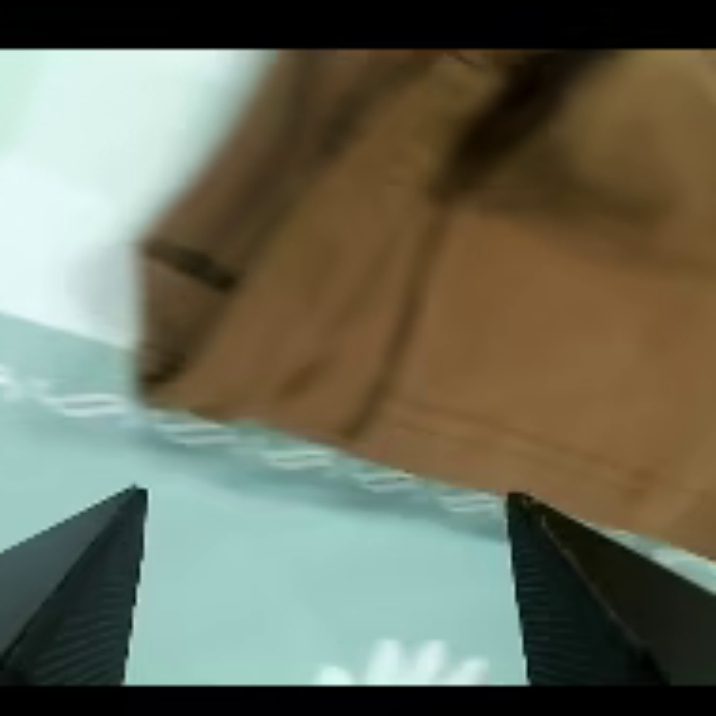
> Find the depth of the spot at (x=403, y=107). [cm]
Around 26.2 cm
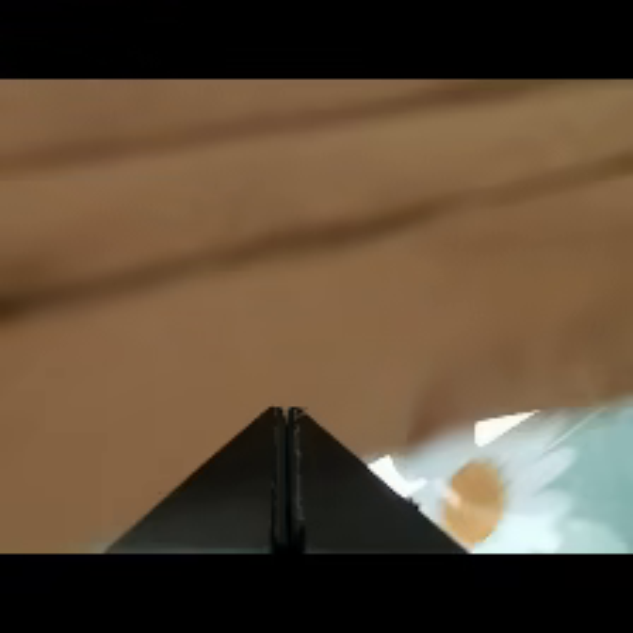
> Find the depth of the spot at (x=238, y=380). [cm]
Around 24.4 cm
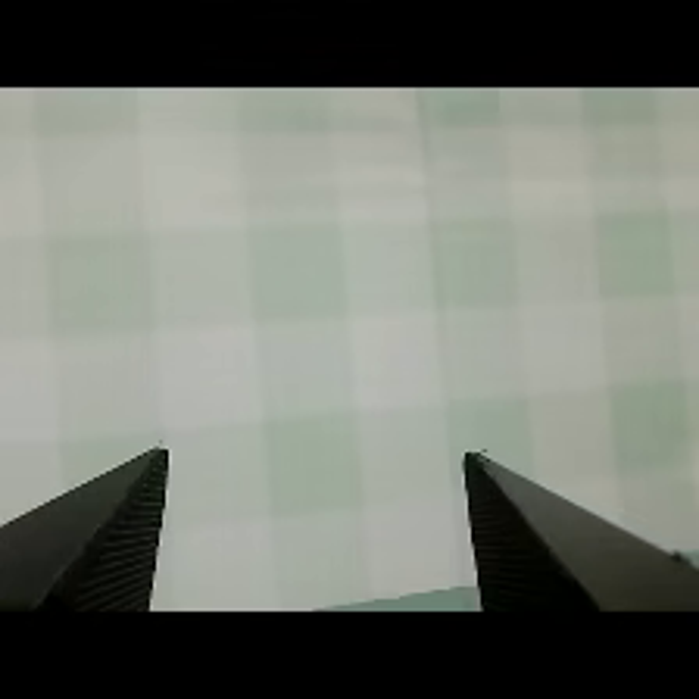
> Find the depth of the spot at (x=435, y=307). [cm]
Around 32.3 cm
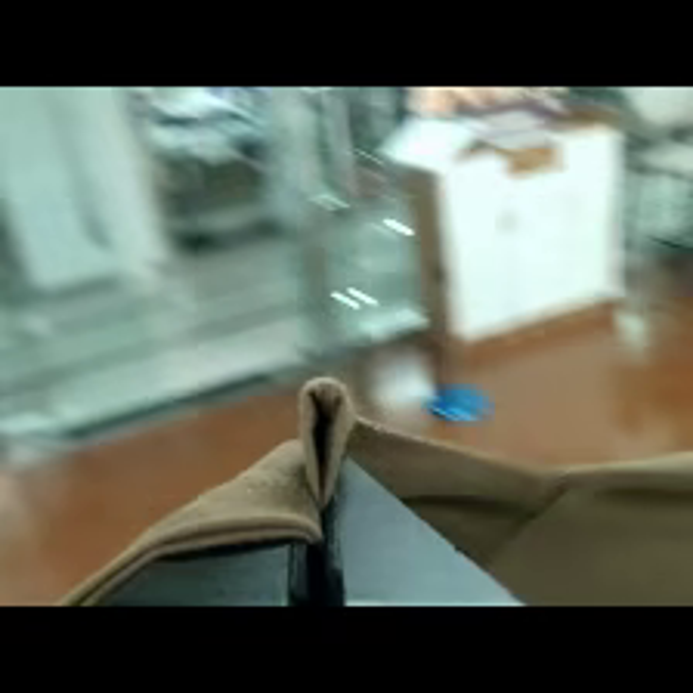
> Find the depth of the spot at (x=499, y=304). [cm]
Around 173.8 cm
